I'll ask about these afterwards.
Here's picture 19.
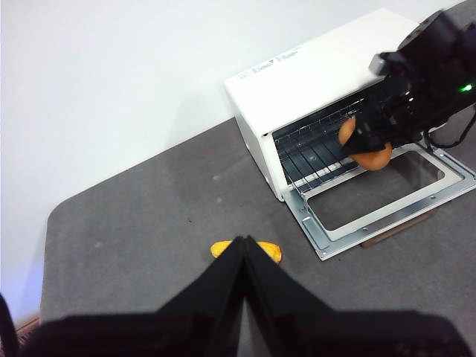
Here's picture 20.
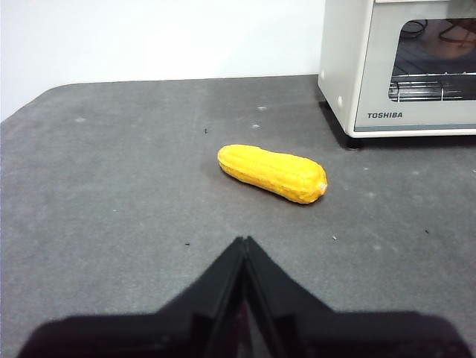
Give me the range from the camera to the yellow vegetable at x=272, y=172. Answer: around 13.5in
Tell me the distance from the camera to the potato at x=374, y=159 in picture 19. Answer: around 21.5in
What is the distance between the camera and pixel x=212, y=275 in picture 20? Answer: around 3.8in
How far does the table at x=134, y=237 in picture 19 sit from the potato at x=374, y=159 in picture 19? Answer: around 20.4in
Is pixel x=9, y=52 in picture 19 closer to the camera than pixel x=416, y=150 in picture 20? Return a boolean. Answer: false
